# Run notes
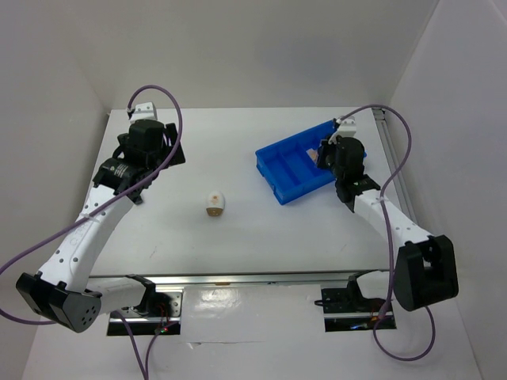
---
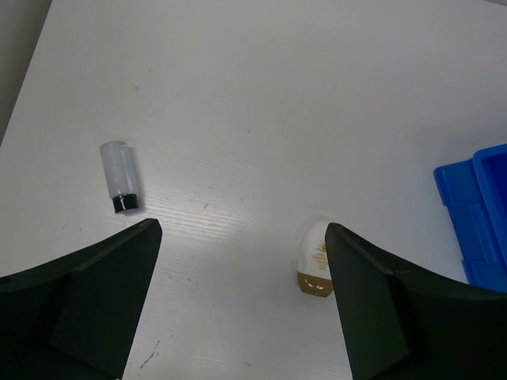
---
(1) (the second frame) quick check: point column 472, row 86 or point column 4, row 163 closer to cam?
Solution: point column 4, row 163
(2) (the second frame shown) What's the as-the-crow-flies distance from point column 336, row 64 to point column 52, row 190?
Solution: 438 millimeters
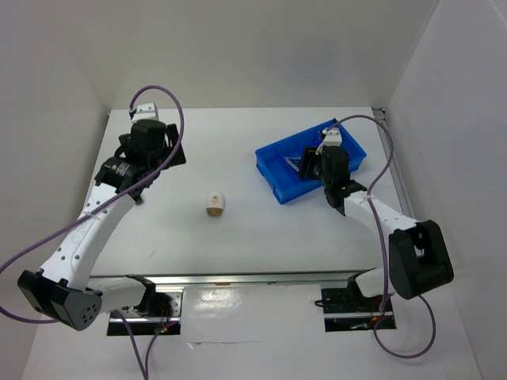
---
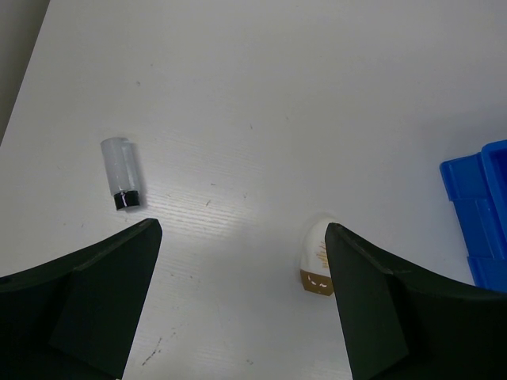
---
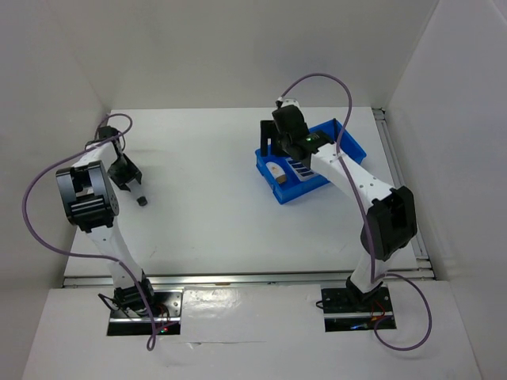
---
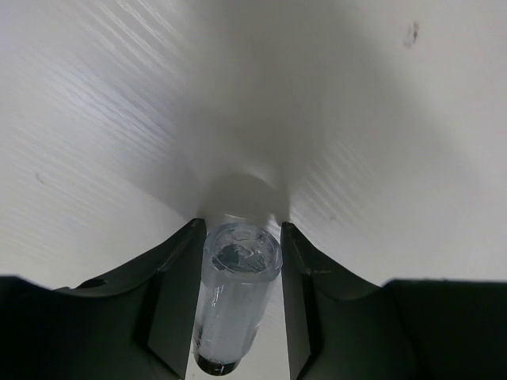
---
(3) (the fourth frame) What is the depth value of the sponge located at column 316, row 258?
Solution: 391 millimeters
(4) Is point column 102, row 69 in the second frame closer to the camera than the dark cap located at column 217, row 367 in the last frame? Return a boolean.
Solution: false
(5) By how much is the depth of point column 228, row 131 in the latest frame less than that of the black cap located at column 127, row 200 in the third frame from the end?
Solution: 263 millimeters
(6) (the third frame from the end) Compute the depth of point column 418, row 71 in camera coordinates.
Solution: 458 millimeters
